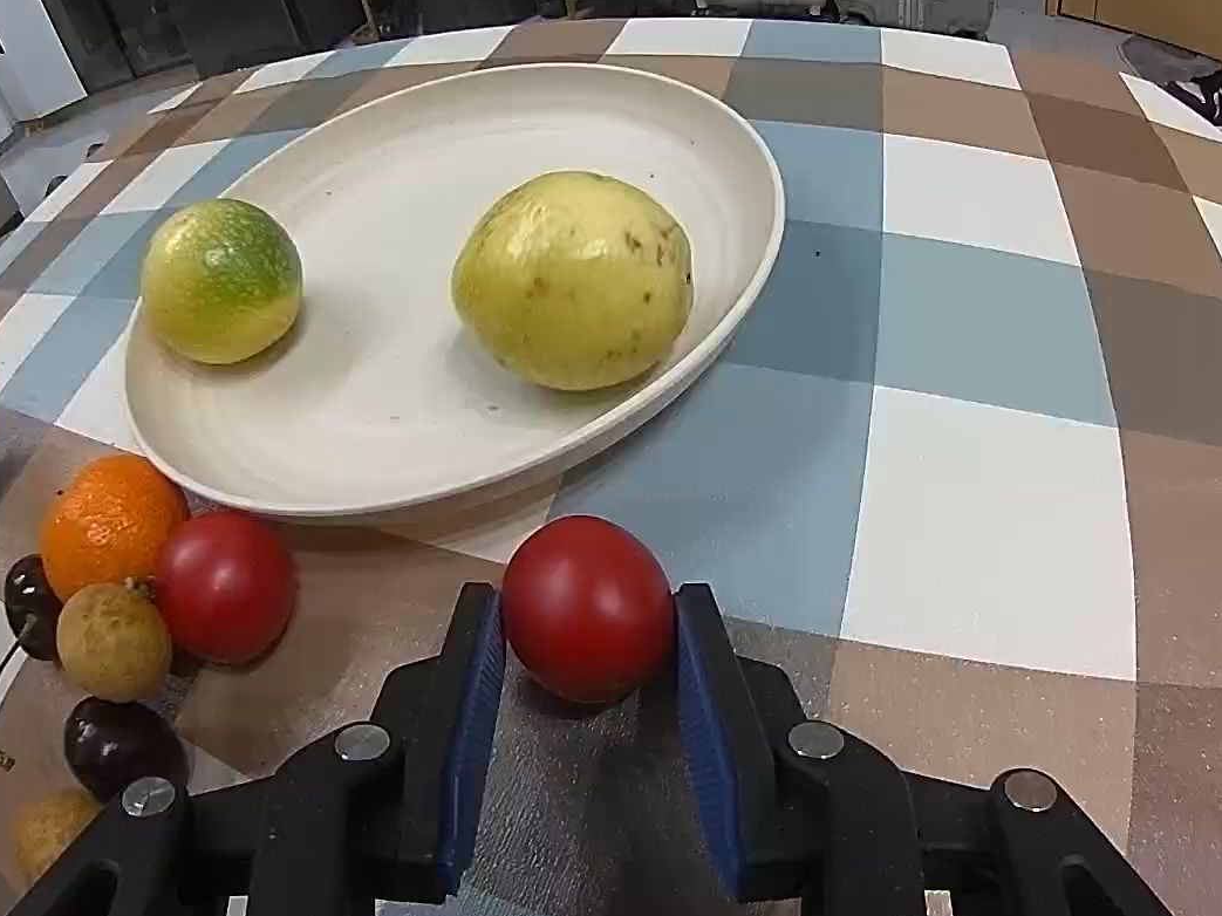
A cursor meant for the tan longan was placed on the red tomato at (588, 609) by mistake. Which direction, as seen in this photo, corrects it: left or right?
[A] right
[B] left
-> B
Would a photo of the tan longan taken from the same distance as one of the yellow guava show it larger?
[A] yes
[B] no
-> B
Is the yellow guava the wrong answer to 'which is more to the left in this image, the yellow guava or the green-yellow fruit at (223, 281)?'
[A] no
[B] yes
-> B
Would pulling the tan longan to the left bring it closer to the centre of the photo?
[A] yes
[B] no
-> B
If the yellow guava were spun around to face directly toward the green-yellow fruit at (223, 281), which side of the picture would it be facing, left or right?
[A] right
[B] left
-> B
Is it a mistake to try to cover the yellow guava with a cloth cut exactly to the outline of the tan longan?
[A] no
[B] yes
-> B
